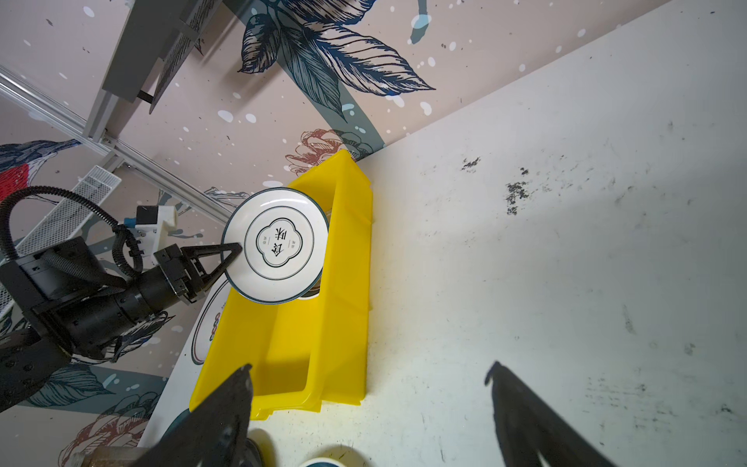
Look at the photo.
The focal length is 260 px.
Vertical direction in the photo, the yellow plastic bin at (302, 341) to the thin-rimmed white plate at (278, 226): up.
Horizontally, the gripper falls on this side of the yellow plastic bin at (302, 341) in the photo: right
